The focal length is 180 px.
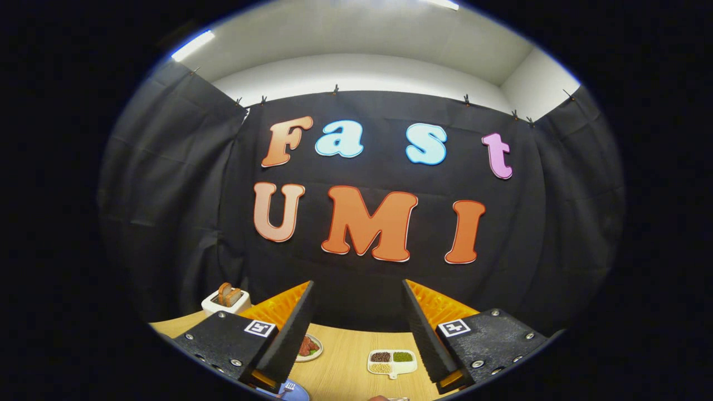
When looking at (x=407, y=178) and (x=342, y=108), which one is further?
(x=342, y=108)

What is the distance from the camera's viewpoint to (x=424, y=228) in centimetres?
68.7

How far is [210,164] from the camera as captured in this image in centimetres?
75.7

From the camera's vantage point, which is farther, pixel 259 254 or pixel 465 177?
pixel 259 254

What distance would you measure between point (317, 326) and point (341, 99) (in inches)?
50.50

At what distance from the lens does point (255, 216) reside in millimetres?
804

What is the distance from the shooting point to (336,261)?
0.72 meters

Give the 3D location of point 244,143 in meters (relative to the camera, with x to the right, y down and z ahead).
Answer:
(-0.703, -0.442, 0.874)

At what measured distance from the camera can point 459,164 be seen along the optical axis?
2.284ft

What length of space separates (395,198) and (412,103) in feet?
1.96

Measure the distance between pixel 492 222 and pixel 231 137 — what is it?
153.7 cm

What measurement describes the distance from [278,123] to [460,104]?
1.03 m

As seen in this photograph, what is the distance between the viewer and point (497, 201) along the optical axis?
65.2cm

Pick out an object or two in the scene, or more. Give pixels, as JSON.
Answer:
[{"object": "wooden table", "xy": [345, 356]}, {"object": "divided seed dish", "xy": [392, 362]}, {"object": "blue plate", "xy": [294, 393]}]

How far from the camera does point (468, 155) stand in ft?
2.28

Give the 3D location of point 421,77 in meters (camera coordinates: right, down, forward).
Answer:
(0.459, -1.139, 0.979)

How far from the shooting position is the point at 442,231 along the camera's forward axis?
2.219ft
